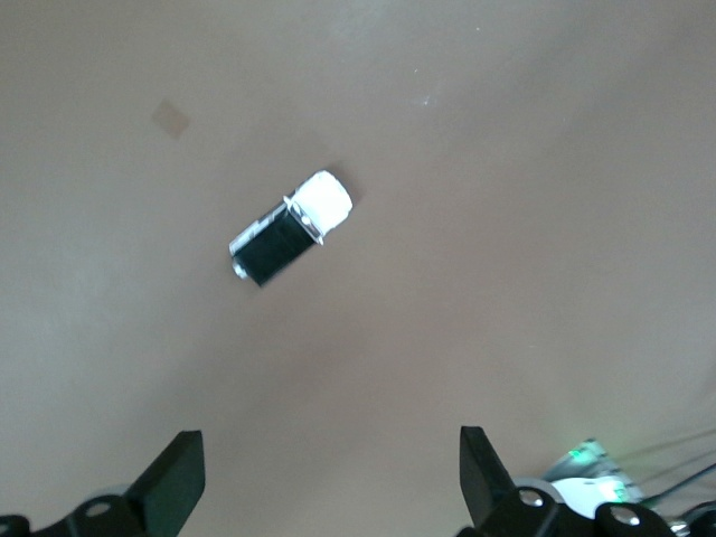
the jeep toy @ <291, 228> to point <169, 481> dist: 0.310m.
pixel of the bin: Can't see any bin.
point <78, 331> camera distance: 0.454m.
point <299, 17> vs point <565, 518> farther: Point <299, 17>.
